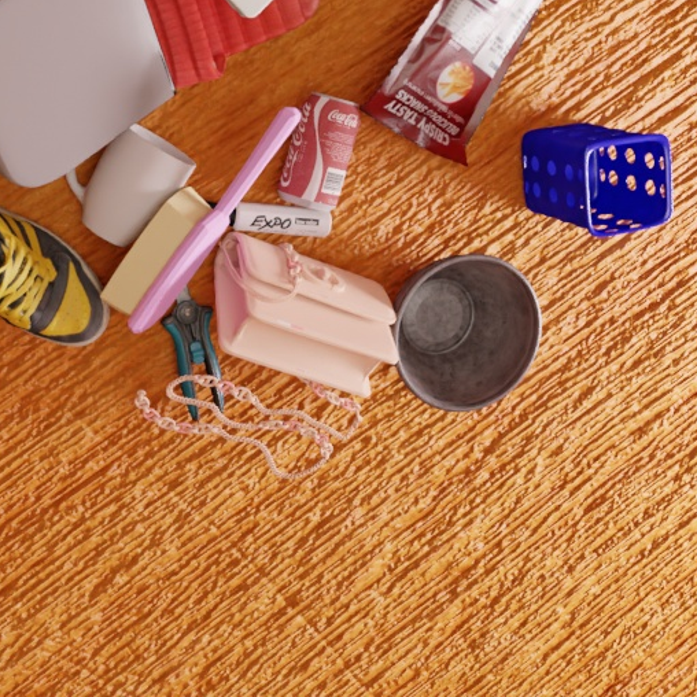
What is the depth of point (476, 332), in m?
1.113
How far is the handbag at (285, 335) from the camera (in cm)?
111.1
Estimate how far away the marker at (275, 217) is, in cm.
110.5
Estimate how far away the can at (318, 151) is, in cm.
109.3
